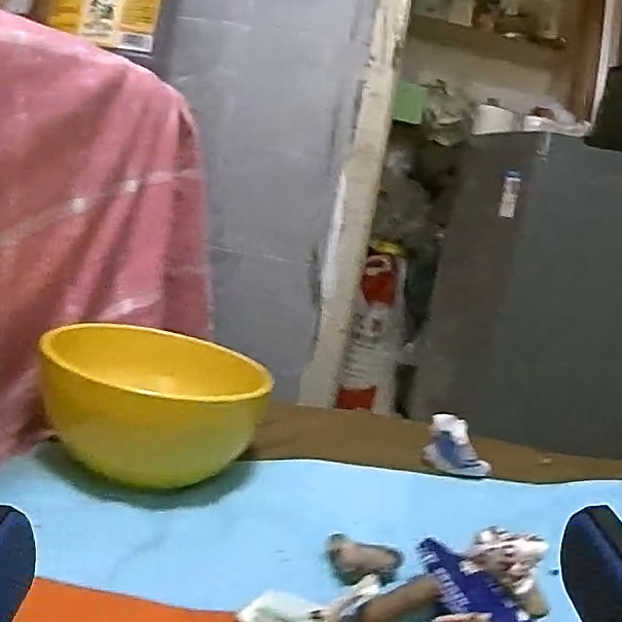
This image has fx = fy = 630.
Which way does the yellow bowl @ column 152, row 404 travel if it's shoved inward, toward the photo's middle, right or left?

Right.

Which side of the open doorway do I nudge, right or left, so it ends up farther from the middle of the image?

Left.

